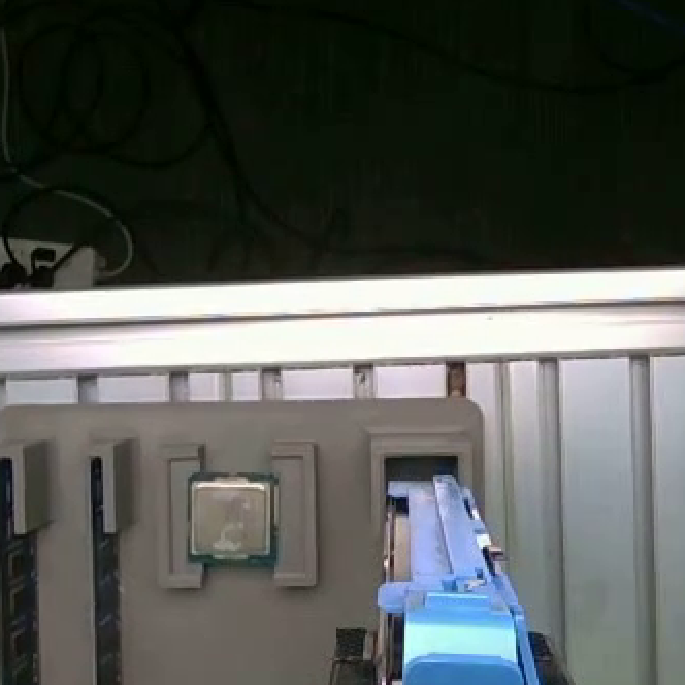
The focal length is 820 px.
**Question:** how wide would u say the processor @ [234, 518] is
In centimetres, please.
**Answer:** 3.6 centimetres.

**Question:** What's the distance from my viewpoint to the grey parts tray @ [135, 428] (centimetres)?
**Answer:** 34.2 centimetres.

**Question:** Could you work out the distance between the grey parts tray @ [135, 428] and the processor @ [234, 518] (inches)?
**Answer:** 2.3 inches.

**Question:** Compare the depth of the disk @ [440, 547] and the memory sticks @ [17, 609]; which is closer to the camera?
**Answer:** The disk.

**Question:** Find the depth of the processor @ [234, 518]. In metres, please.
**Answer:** 0.333 metres.

